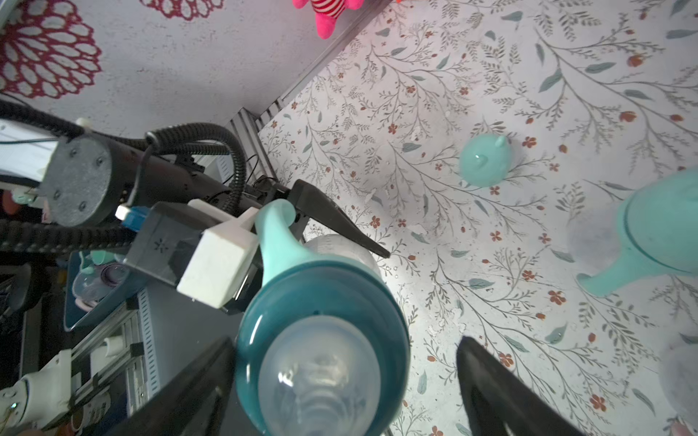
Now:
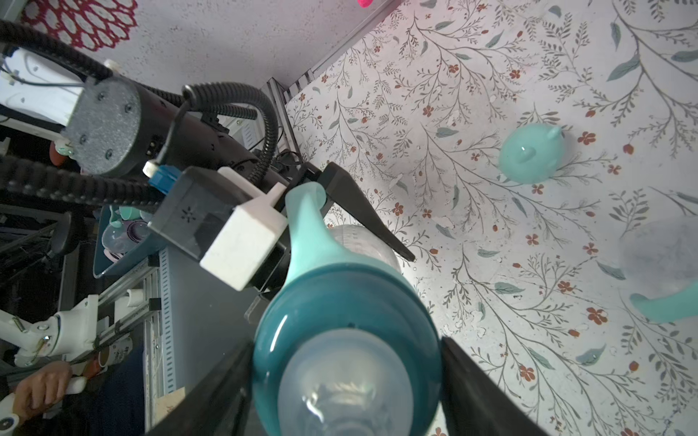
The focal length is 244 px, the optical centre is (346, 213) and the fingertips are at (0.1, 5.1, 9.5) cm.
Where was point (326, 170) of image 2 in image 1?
[294, 187]
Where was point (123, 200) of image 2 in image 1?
[98, 244]
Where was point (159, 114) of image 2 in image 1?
[129, 164]
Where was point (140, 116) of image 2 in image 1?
[112, 168]
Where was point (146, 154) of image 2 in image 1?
[119, 201]
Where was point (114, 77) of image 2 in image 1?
[86, 134]
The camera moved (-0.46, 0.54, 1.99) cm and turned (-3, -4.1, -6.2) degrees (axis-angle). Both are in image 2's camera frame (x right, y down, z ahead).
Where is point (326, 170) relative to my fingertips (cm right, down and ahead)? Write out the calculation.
Same point in image 1: (294, 187)
Lens distortion: small, but non-square pixels can throw off triangulation
Estimated depth ≈ 17.2 cm
Right of the camera ≈ -1.4 cm
Down from the camera ≈ -2.8 cm
Offset = (right, down, depth) - fingertips = (-1.4, -2.8, 17.2) - (0.1, 5.1, 9.5) = (-1.5, -7.9, 7.7) cm
Would the fingertips close on that exact spot? no
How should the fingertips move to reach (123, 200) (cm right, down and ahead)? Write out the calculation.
Same point in image 1: (98, 244)
Lens distortion: small
Corrected for the turn = (98, 244) rotated by (3, 4.1, 6.2) degrees = (131, 205)
Parallax in x = 131 - 123 = 8 px, too small to triangulate
Estimated depth ≈ 12.4 cm
Right of the camera = (x - centre x) * depth / focal length = (123 - 346) * 12.4 / 244 = -11.3 cm
Down from the camera = (y - centre y) * depth / focal length = (200 - 213) * 12.4 / 244 = -0.7 cm
Offset = (right, down, depth) - fingertips = (-11.3, -0.7, 12.4) - (0.1, 5.1, 9.5) = (-11.4, -5.8, 2.9) cm
Would the fingertips close on that exact spot? no
